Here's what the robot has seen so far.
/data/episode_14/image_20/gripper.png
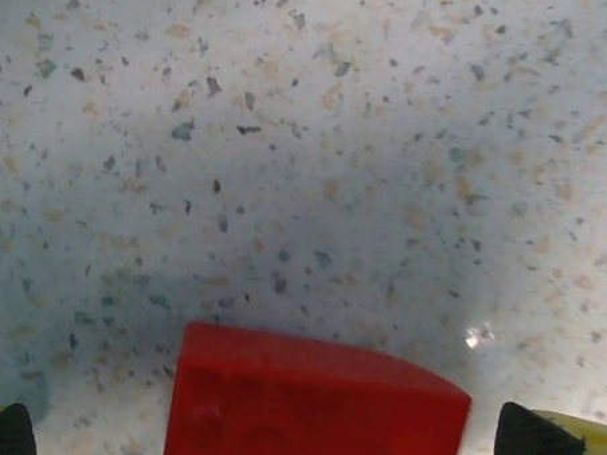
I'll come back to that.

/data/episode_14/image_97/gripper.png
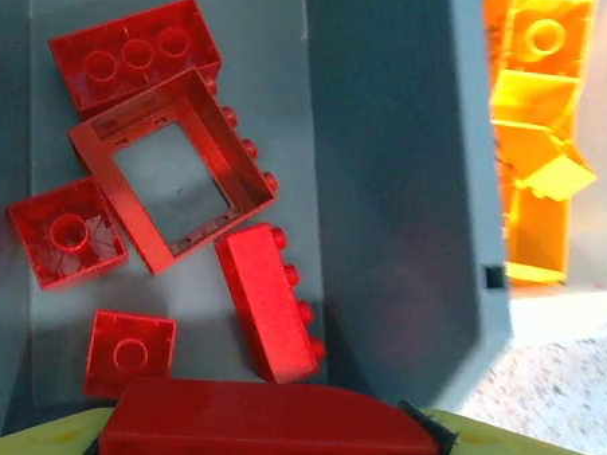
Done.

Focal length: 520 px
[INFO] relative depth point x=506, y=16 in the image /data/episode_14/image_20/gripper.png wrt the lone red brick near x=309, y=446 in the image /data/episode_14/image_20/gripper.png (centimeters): 2.1
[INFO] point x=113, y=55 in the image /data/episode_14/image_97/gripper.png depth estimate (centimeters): 21.2
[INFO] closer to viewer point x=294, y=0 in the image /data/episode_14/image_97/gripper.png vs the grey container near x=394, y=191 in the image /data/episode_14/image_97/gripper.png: grey container near x=394, y=191 in the image /data/episode_14/image_97/gripper.png
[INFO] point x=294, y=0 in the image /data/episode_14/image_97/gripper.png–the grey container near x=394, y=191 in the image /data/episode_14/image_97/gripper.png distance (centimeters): 13.1
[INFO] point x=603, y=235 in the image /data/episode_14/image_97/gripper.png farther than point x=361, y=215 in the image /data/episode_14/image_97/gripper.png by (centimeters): 5.4
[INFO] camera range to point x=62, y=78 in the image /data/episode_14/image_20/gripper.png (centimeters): 9.1
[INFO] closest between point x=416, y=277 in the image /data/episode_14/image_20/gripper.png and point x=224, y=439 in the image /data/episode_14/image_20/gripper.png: point x=224, y=439 in the image /data/episode_14/image_20/gripper.png
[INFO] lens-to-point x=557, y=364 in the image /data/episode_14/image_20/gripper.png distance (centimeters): 11.4
